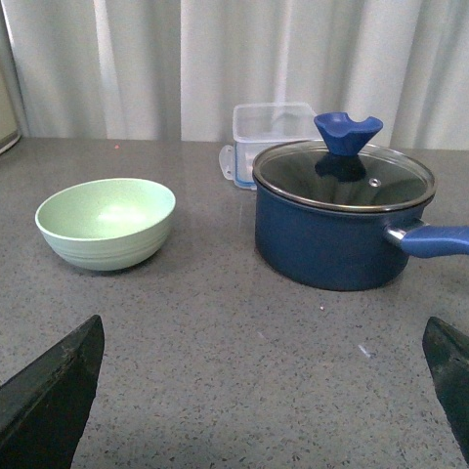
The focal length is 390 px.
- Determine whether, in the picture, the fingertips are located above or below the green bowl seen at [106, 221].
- below
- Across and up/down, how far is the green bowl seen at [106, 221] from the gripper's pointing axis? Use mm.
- 139 mm to the left, then 129 mm down
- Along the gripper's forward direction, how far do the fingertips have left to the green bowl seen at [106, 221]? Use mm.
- 308 mm
